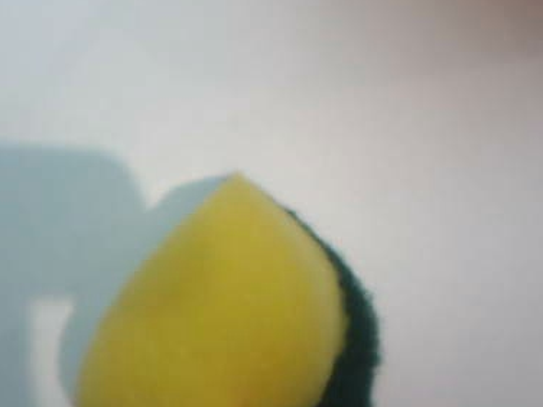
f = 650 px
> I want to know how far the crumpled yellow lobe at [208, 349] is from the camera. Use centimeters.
9.5
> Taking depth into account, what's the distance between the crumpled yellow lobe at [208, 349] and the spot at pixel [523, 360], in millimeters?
60
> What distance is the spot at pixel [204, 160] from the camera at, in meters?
0.108
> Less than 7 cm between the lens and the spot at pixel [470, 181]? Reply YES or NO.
NO
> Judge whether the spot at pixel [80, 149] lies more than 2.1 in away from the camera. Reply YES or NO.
YES
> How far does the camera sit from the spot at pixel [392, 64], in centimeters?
11.5
